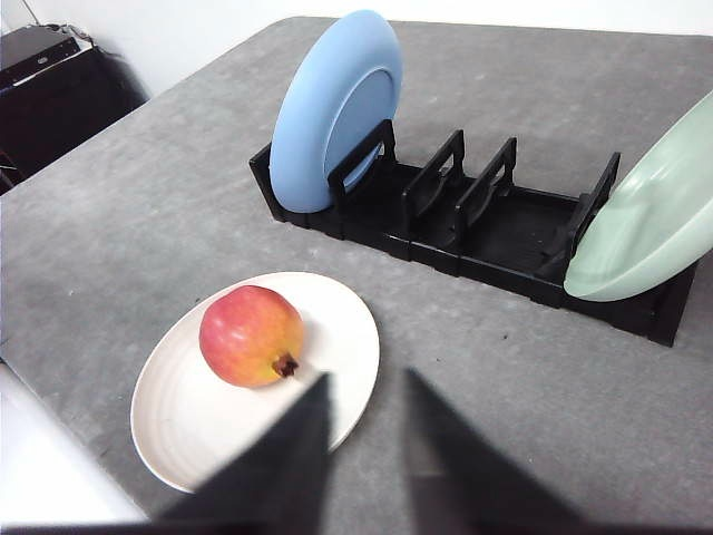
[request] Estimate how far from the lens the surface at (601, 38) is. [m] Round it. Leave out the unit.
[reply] 0.69
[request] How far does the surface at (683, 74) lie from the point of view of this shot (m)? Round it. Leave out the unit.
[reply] 0.59
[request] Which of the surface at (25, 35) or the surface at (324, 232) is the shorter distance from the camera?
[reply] surface at (324, 232)
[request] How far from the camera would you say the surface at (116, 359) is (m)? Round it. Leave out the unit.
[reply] 0.47
